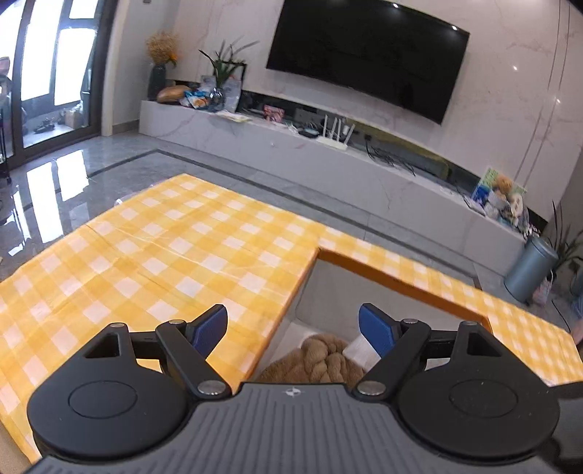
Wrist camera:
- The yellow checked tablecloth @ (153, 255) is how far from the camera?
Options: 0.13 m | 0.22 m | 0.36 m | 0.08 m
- 0.36 m
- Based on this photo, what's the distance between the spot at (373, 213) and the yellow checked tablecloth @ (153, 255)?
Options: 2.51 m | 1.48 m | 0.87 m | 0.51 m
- 1.48 m
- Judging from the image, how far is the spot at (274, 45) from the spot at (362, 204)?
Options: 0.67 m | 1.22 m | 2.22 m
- 1.22 m
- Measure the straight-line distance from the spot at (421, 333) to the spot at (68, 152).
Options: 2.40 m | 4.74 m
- 2.40 m
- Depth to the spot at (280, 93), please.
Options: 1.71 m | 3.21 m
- 1.71 m
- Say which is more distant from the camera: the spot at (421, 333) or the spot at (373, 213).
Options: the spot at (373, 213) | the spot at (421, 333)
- the spot at (373, 213)
